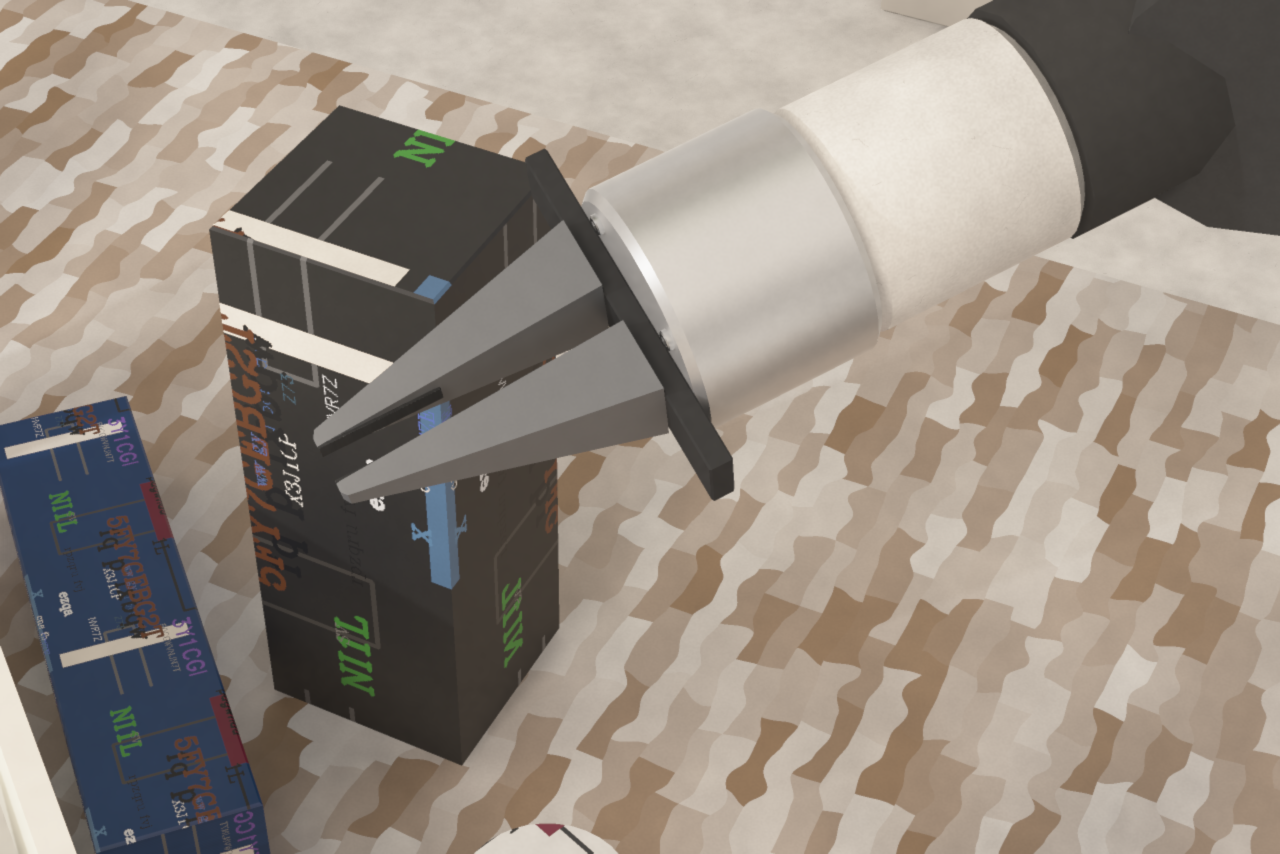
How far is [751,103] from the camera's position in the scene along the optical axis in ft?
7.074

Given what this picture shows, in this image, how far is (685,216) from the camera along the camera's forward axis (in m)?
0.503

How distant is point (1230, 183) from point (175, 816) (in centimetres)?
32.9

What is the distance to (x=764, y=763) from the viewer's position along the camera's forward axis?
69.9 centimetres

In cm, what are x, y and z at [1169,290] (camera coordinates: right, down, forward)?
(45.5, -11.7, 195.6)

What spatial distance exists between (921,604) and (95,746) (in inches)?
10.59

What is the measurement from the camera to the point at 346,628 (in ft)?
2.225

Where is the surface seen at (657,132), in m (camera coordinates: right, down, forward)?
(0.016, -0.274, 2.119)

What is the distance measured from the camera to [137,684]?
0.668m

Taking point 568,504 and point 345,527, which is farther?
point 568,504

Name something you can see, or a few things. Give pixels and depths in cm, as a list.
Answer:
- box (305, 337): 60.4 cm

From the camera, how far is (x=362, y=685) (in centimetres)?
69.3

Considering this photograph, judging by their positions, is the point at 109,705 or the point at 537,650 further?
the point at 537,650

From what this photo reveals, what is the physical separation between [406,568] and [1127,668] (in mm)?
240

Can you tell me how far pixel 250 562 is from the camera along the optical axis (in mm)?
759

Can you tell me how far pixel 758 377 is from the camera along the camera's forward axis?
1.683ft

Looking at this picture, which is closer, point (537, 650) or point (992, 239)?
point (992, 239)

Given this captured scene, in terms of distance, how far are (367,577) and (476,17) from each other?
5.468 ft
